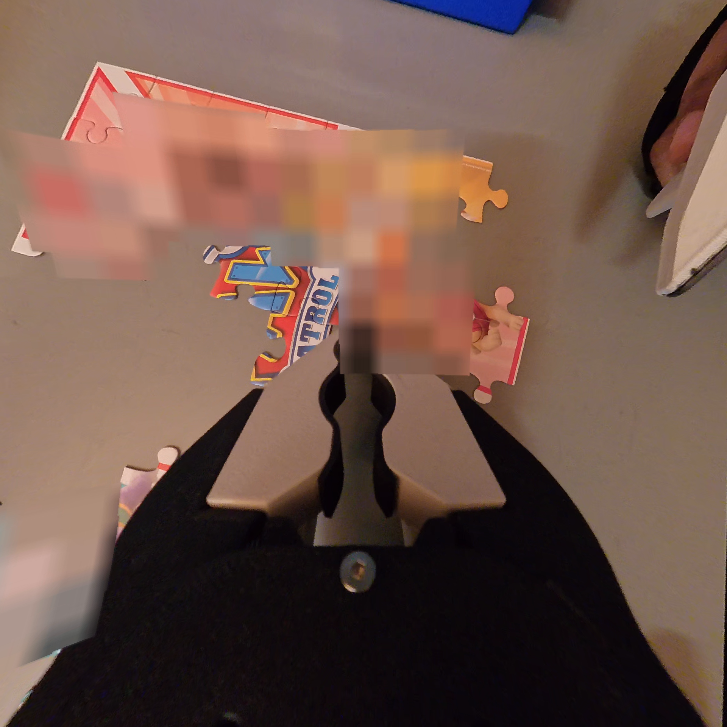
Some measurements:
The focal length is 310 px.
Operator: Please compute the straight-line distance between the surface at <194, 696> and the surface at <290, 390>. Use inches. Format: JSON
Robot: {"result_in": 2.6}
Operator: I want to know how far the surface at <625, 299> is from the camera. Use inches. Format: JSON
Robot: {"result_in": 6.6}
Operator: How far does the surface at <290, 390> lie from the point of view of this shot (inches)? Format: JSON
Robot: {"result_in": 3.8}
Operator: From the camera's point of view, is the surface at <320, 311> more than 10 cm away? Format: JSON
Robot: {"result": true}
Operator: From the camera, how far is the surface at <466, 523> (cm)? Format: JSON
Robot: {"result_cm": 6.1}
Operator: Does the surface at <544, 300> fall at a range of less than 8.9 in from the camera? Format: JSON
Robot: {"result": true}
